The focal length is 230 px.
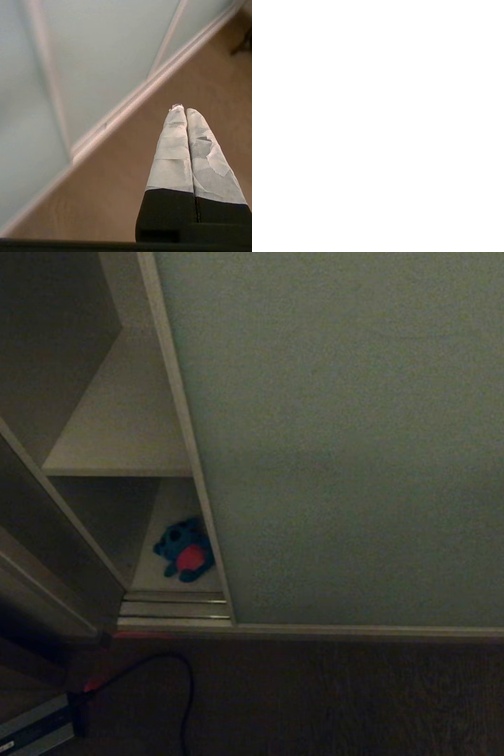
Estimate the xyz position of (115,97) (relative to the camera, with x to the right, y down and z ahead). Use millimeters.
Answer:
(-34, -96, 768)

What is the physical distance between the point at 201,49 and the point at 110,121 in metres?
0.876

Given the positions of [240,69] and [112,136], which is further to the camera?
[240,69]

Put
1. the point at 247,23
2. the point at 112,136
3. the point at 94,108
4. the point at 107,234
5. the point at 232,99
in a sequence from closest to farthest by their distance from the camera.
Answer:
1. the point at 94,108
2. the point at 107,234
3. the point at 112,136
4. the point at 232,99
5. the point at 247,23

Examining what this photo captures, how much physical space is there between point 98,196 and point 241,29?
156.3cm

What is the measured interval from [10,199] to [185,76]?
1.054 meters

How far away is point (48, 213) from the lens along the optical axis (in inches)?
33.45

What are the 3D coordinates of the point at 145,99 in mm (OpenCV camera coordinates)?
(102, -135, 1151)

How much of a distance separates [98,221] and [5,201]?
365mm

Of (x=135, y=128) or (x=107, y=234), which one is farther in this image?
(x=135, y=128)

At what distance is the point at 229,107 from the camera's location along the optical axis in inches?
49.09

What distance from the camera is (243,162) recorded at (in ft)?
3.633

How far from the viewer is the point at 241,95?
4.277 ft

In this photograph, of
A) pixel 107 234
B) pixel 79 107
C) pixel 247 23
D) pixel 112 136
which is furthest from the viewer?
pixel 247 23

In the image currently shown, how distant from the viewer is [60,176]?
0.858 m

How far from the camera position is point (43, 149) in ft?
1.938

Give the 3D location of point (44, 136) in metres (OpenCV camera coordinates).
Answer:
(-0.183, 0.025, 0.550)

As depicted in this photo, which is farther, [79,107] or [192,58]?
[192,58]

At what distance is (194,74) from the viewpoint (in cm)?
131.5

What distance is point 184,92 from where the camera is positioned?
124.3 centimetres

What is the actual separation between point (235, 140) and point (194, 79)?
427mm

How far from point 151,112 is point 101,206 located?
1.663 feet

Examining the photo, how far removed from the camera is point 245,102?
1290 mm
